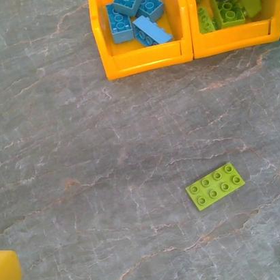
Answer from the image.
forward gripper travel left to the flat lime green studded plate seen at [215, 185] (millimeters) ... 207
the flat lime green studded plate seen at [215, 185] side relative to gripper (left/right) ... right
